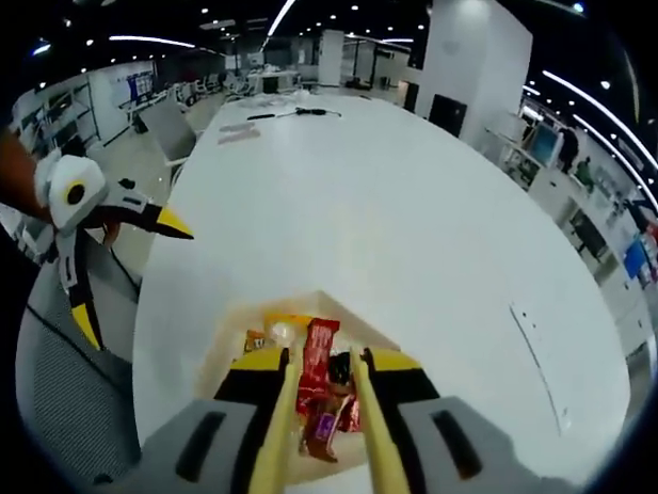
Input: What depth does the camera see the spot at pixel [246, 225] at?
Output: 36.8 centimetres
Input: Estimate, in the real 3D scene, the distance from the spot at pixel [201, 239] to the spot at pixel [456, 134].
Output: 280.2 centimetres
Input: Which is nearer to the camera, would you say: the spot at pixel [324, 345] or the spot at pixel [456, 134]?
Output: the spot at pixel [324, 345]
Input: distance from camera to the spot at pixel [201, 239]?
Output: 33.9 centimetres
Input: Need depth of the spot at pixel [313, 295] from the camera.
Output: 25.6 centimetres
